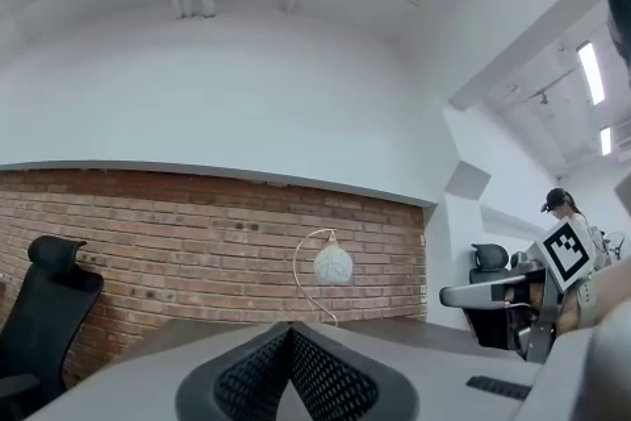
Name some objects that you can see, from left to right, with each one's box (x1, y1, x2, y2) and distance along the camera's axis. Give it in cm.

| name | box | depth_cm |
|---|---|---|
| white shade table lamp | [293, 229, 354, 326] | 62.0 |
| white globe lamp | [314, 238, 354, 285] | 62.0 |

